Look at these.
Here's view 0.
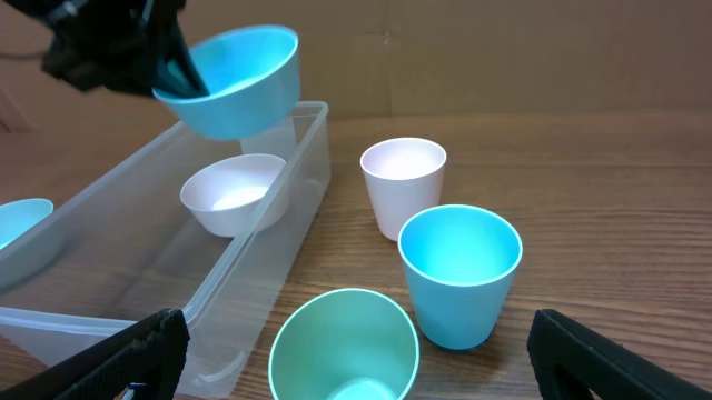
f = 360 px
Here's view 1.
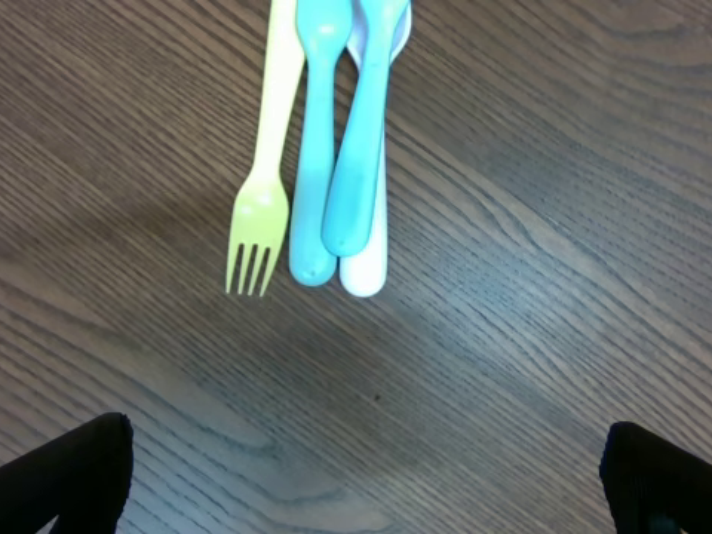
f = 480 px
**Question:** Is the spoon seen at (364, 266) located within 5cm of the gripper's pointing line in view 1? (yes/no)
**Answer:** Yes.

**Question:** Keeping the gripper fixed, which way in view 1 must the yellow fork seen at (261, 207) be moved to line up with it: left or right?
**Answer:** right

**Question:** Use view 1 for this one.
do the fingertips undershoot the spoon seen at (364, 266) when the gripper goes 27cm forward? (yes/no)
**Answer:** No.

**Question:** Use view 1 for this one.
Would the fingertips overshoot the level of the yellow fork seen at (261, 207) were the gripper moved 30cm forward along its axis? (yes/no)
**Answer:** Yes.

